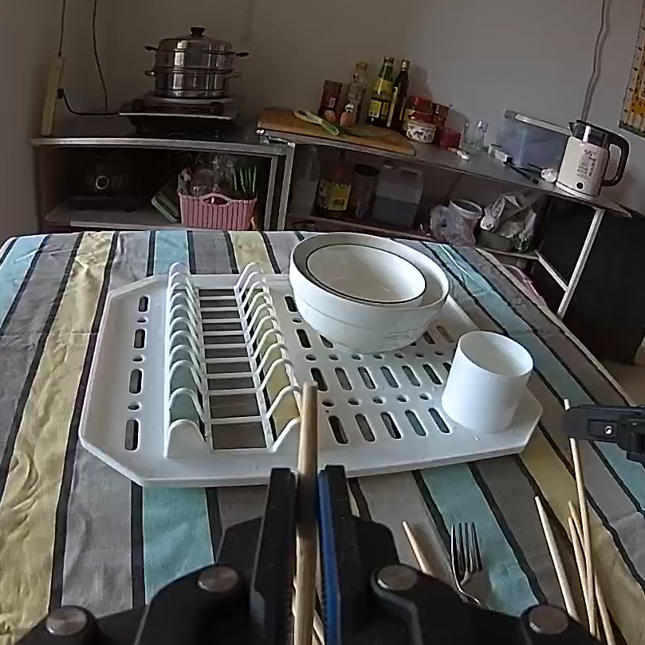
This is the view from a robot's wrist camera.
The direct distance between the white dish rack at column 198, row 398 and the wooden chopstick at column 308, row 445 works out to 23 cm.
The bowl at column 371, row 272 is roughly 14 cm across.
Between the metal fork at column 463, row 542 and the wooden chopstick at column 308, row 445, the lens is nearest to the wooden chopstick.
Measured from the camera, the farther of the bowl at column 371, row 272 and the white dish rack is the bowl.
